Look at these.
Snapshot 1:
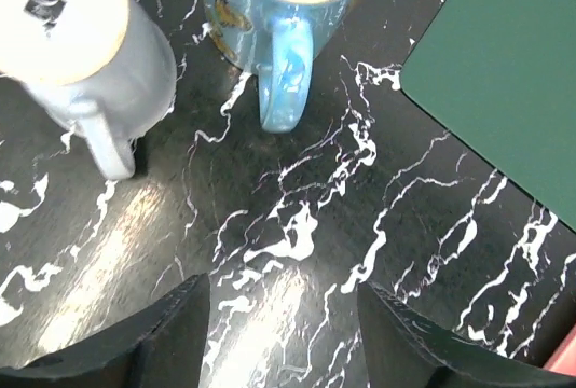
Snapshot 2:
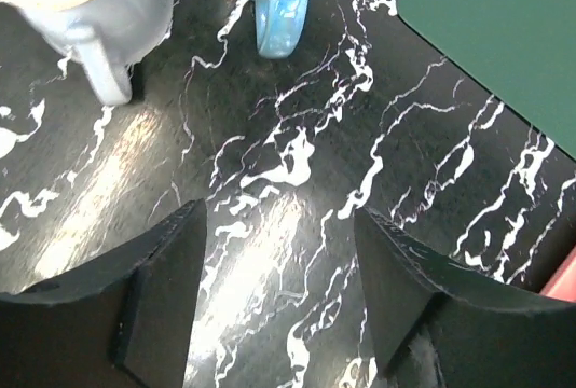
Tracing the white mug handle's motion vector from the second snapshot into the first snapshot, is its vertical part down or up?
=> down
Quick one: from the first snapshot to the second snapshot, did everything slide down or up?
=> up
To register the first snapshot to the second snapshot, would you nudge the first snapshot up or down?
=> up
